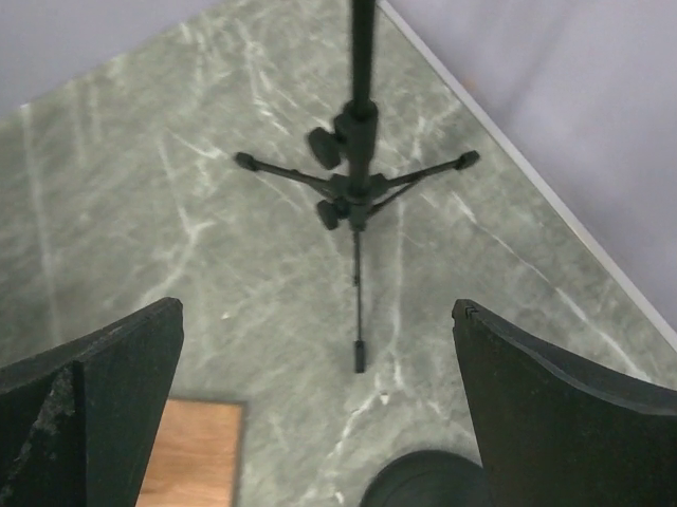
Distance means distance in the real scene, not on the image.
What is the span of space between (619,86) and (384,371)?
251mm

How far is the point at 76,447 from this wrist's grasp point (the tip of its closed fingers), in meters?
0.077

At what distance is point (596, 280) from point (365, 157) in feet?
0.739

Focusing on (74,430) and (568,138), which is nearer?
(74,430)

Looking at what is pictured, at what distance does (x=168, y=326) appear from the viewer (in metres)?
0.136

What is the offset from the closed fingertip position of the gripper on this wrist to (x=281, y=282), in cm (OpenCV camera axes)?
(-3.7, 0.5, 20.9)

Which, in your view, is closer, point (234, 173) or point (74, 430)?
point (74, 430)

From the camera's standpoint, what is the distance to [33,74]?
39.2cm

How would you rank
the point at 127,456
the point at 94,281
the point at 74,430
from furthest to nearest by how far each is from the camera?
the point at 94,281 → the point at 127,456 → the point at 74,430

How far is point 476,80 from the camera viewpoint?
1.373ft

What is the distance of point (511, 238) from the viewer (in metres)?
0.366

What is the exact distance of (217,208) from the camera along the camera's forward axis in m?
0.377

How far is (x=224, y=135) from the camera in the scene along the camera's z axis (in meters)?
0.396

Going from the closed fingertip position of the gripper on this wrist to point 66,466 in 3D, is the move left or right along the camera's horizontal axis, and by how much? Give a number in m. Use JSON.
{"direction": "left", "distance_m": 0.044}

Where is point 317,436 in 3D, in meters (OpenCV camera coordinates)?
(-0.015, 0.130, 0.326)

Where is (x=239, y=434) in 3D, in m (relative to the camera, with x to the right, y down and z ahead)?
(-0.069, 0.127, 0.320)

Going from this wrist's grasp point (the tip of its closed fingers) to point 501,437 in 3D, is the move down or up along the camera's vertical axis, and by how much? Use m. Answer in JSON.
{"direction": "down", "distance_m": 0.025}

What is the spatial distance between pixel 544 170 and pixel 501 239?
0.260 ft

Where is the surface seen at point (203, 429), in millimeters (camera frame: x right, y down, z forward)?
(-93, 122, 316)

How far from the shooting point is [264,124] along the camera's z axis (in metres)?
0.399

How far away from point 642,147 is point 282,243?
26.6 centimetres

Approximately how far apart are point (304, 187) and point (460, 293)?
151mm

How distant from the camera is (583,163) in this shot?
0.365 meters

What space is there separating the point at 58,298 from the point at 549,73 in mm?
418

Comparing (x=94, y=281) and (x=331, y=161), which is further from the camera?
(x=94, y=281)

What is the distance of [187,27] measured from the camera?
0.430 m

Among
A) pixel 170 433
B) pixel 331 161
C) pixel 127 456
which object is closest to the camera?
pixel 127 456
